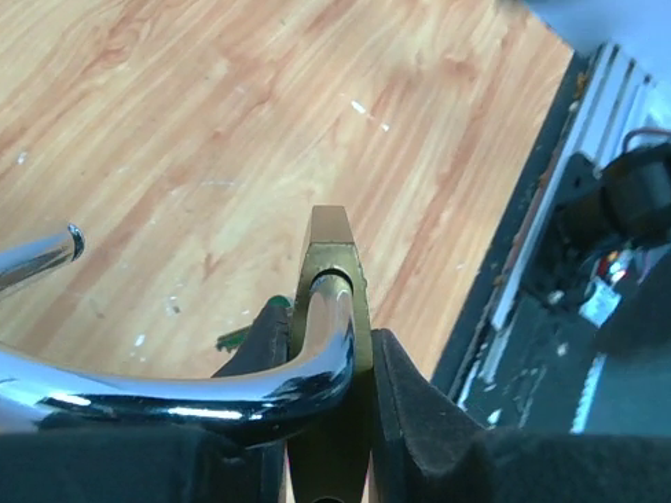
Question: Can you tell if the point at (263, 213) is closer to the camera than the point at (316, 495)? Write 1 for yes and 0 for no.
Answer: 0

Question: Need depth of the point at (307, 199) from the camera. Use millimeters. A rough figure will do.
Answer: 501 mm from the camera.

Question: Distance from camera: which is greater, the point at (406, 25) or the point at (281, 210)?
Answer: Looks like the point at (406, 25).

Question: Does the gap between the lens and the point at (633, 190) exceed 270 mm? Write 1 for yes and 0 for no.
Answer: 1

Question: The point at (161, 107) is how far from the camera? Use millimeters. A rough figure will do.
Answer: The depth is 471 mm.

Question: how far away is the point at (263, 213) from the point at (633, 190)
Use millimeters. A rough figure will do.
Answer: Around 315 mm.

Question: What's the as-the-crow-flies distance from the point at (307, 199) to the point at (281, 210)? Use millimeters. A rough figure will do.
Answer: They're about 27 mm apart.

